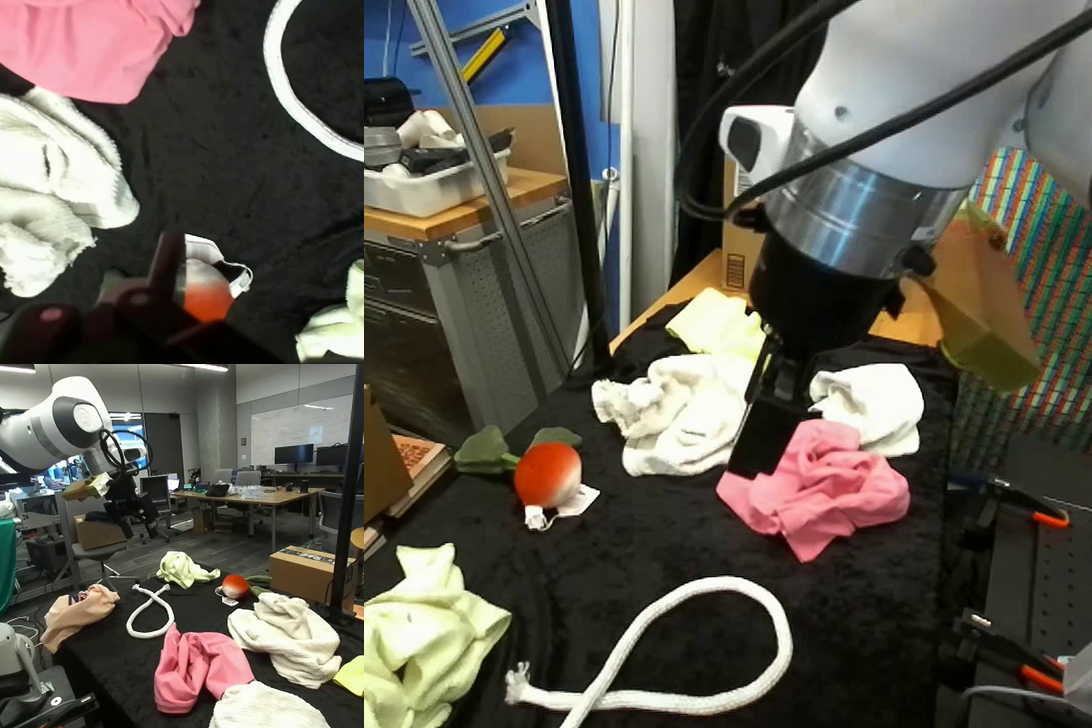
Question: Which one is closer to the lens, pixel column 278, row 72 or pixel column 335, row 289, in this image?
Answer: pixel column 278, row 72

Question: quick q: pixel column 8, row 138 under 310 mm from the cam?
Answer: no

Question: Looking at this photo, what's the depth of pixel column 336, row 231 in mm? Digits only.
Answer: 467

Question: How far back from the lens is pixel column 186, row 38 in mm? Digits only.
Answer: 398

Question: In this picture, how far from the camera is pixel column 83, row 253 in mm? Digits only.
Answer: 561

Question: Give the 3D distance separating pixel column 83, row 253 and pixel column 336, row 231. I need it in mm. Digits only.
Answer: 278

